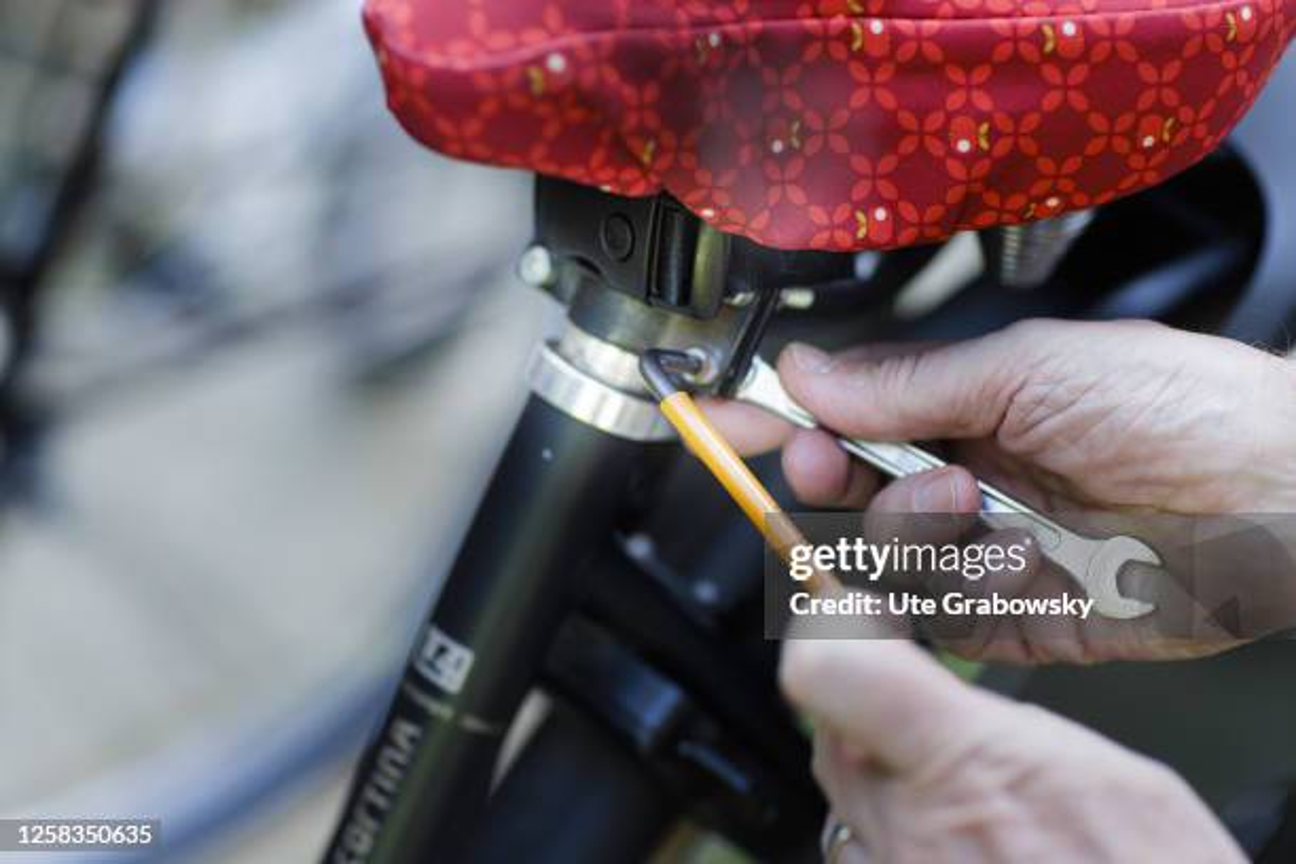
Find the distance between the metal spanner at pixel <994, 502> and the camera.
A) 34.2 cm
B) 55.4 cm

B

What is the Euclidean distance between the surface at <985, 9> and the yellow hex key handle at pixel <725, 460>?
A) 26.0 cm
B) 2.5 cm
C) 11.9 cm
D) 5.5 cm

C

I want to know how far the surface at <754, 90> is from the camera.
A) 18.9 cm
B) 72.4 cm
C) 46.2 cm
D) 29.5 cm

C

Estimate how far from the lens the surface at <1244, 1> is.
A) 160.1 cm
B) 87.9 cm
C) 291.7 cm
D) 48.2 cm

D

From this vantage point, how far off is the yellow hex key handle at pixel <725, 460>?
A) 161.7 cm
B) 90.1 cm
C) 50.3 cm

C

is the surface at <479, 1> further away than 63 cm from cam
A) Yes
B) No

B

is the camera less than 20 cm away from the surface at <985, 9>
A) No
B) Yes

A

how far is the metal spanner at pixel <994, 502> from the surface at <1244, 1> in real life
A) 14.3 cm
B) 30.2 cm
C) 6.8 cm
D) 3.2 cm

A

